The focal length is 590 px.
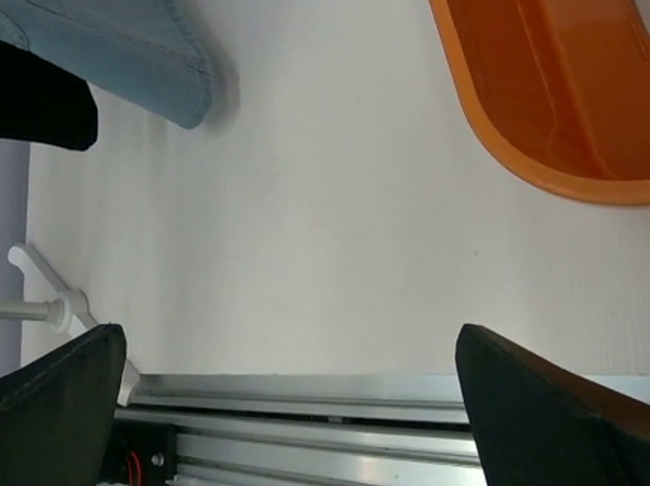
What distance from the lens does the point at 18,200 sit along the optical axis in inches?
36.19

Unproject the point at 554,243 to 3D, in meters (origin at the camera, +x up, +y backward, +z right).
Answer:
(-0.001, -0.396, 0.152)

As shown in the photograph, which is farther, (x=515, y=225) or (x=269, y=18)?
(x=269, y=18)

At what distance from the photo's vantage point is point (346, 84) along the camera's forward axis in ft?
1.710

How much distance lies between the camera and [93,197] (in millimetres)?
770

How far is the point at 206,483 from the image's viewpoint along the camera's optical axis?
22.60 inches

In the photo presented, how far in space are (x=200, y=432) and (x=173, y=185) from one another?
27.3cm

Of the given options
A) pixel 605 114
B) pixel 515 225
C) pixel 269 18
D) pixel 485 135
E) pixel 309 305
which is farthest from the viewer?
pixel 269 18

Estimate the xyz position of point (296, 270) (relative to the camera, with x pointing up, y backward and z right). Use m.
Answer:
(-0.025, -0.532, -0.026)

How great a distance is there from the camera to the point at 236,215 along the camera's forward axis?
1.934ft

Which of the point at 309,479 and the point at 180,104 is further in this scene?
the point at 180,104

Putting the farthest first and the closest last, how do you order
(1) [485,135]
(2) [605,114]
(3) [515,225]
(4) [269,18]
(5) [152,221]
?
(5) [152,221] > (4) [269,18] > (3) [515,225] > (2) [605,114] > (1) [485,135]

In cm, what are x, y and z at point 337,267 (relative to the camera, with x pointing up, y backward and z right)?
(-2.1, -50.4, 1.0)

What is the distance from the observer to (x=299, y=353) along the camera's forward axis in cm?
51.9

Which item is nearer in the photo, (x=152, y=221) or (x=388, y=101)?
(x=388, y=101)

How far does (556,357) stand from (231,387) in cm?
31.0

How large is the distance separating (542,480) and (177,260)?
57.9 centimetres

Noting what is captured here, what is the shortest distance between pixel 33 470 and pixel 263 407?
0.460 meters

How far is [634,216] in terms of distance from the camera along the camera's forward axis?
368mm

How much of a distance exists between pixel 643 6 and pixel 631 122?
0.072 m

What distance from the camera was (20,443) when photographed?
9.0 cm

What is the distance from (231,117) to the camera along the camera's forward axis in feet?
2.005

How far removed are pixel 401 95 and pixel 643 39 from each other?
0.178 m
